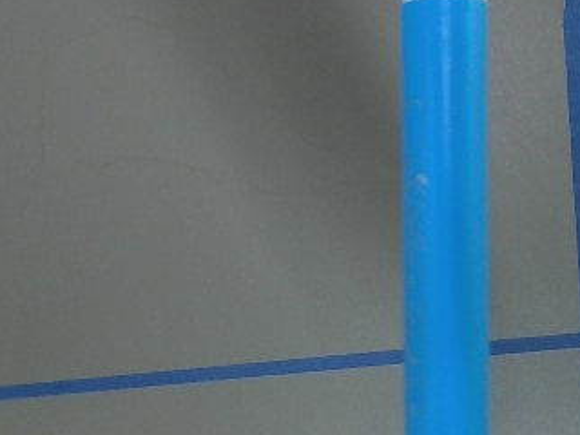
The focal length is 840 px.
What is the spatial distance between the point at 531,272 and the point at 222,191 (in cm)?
17.5

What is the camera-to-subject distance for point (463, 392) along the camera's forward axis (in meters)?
0.146

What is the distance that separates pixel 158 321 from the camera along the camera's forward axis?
504mm

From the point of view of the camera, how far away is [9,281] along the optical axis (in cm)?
50.3

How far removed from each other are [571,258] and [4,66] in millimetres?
315

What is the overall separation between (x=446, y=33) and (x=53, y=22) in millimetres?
326

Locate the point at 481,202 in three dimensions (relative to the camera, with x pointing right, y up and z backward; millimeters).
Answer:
(33, 3, -144)

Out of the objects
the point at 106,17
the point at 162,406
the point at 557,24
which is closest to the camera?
the point at 557,24

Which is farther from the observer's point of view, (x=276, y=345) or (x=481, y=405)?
(x=276, y=345)

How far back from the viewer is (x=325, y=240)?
462mm

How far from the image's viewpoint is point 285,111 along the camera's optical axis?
428 millimetres

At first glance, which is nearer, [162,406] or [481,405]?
[481,405]

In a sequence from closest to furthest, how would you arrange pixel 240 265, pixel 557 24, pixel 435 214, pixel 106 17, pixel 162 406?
pixel 435 214, pixel 557 24, pixel 106 17, pixel 240 265, pixel 162 406

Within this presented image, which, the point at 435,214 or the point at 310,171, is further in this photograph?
the point at 310,171

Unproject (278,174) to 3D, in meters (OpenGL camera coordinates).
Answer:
(-0.006, 0.023, -0.446)

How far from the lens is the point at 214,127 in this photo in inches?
17.25

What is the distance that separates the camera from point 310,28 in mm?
405

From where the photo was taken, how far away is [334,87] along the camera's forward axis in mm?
418

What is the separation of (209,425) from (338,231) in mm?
161

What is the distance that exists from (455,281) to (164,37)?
30.6cm

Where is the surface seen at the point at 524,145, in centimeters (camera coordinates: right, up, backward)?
(12.0, 3.6, -41.9)

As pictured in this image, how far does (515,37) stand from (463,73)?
0.896 ft

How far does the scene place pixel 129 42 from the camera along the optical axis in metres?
0.422
